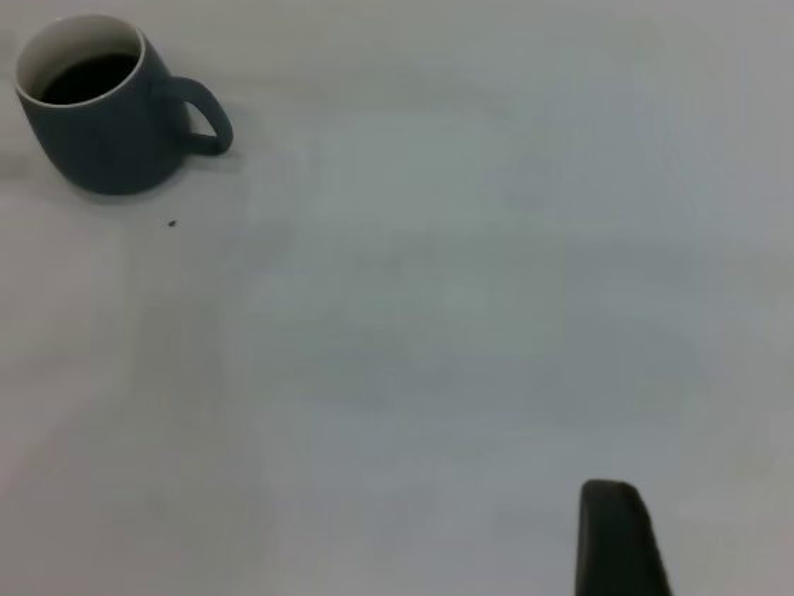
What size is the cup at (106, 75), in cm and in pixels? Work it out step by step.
Real size ~ 11.9 cm
Endpoints: (76, 15), (160, 182)
Apparent size = sqrt((160 - 76)**2 + (182 - 15)**2) = 187 px
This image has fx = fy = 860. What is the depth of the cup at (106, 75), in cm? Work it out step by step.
Depth = focal length * real size / apparent size = 860 * 11.9 / 187 = 54.7 cm
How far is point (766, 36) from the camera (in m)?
0.652
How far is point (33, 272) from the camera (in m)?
0.547
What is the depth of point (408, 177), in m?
0.586
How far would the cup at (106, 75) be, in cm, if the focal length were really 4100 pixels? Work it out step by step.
Depth = focal length * real size / apparent size = 4100 * 11.9 / 187 = 260.9 cm
